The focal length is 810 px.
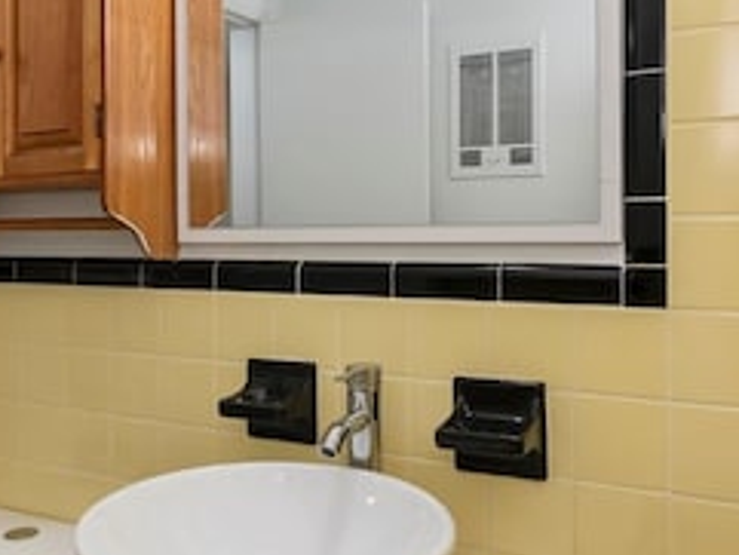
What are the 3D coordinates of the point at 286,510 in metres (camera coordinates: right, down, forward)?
(-0.12, 0.31, 1.14)

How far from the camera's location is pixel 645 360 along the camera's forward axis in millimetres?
1068

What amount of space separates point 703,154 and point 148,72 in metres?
0.84

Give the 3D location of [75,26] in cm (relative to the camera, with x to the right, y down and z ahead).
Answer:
(-49, -42, 126)

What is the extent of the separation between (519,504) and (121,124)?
2.65 feet

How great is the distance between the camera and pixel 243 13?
4.20 ft

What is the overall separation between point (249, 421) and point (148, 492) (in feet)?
0.85

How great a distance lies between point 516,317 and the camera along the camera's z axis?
1131 mm

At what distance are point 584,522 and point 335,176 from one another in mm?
585

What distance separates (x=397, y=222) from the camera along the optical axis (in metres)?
1.20

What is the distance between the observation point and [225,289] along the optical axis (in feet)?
4.33

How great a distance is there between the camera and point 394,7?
3.85 ft

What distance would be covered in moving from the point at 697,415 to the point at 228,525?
61 cm

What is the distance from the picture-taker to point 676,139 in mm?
1021

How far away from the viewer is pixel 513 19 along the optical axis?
3.61 feet

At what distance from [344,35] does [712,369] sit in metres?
0.68

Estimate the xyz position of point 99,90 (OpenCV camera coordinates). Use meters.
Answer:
(-0.43, -0.30, 1.23)

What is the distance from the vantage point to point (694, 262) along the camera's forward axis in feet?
3.38
